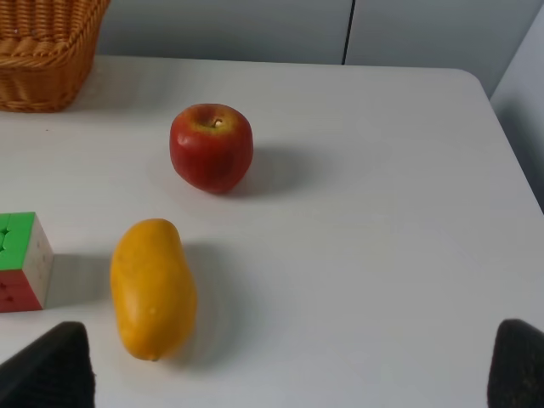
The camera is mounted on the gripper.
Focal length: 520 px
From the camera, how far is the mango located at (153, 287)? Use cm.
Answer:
35.5 centimeters
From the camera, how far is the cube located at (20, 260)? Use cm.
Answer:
36.7 centimeters
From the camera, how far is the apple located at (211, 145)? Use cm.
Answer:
44.9 centimeters
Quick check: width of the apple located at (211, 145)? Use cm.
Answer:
7.5 centimeters
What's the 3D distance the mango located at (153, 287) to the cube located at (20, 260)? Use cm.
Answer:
9.7 centimeters
